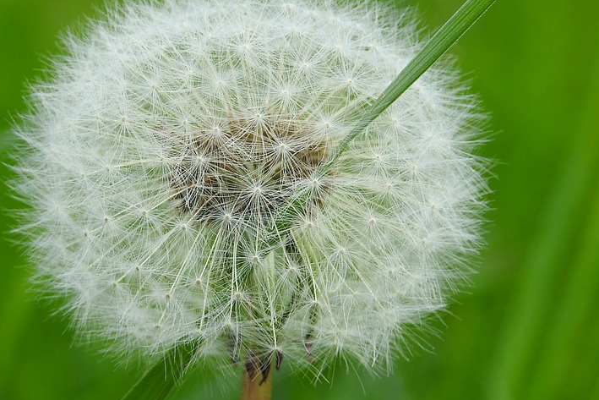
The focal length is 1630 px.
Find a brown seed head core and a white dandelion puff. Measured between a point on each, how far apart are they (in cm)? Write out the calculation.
Brown seed head core: pixel (245, 168), depth ≈ 15.4 cm
White dandelion puff: pixel (248, 175), depth ≈ 15.2 cm
Gap across the image ≈ 0.1 cm
Depth gap = 15.4 - 15.2 = 0.2 cm
Distance = √(gap across the image² + depth gap²) = √(0.1² + 0.2²) = 0.2 cm
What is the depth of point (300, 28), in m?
0.169
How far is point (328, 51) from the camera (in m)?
0.169
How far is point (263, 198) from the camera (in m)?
0.152
